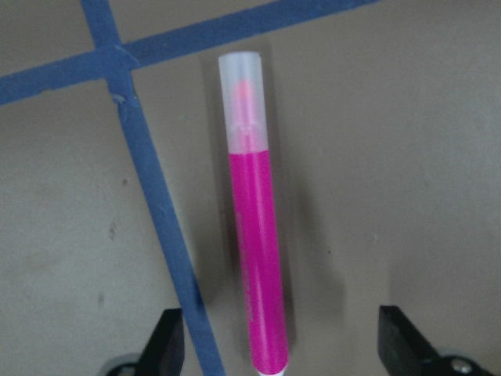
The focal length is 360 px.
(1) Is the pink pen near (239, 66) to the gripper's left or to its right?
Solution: left
